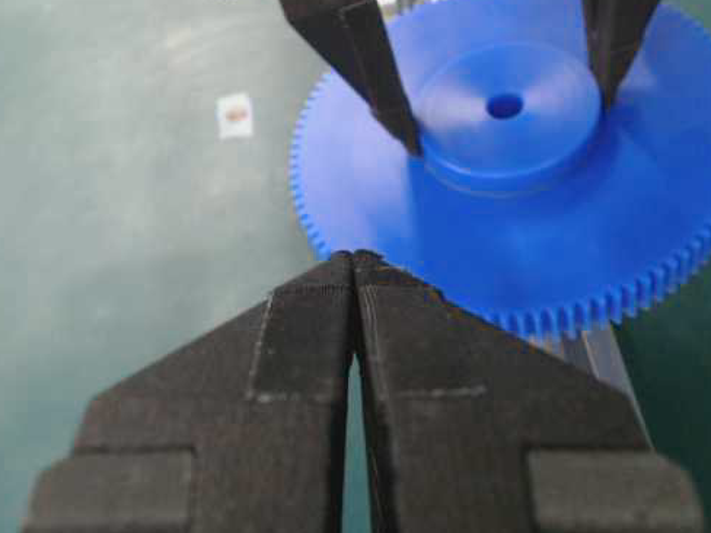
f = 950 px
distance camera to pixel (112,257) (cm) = 42.8
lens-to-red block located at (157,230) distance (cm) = not in view
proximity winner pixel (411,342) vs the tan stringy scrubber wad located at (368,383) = not visible
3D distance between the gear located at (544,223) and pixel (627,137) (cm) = 3.5
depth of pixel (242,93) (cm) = 47.3
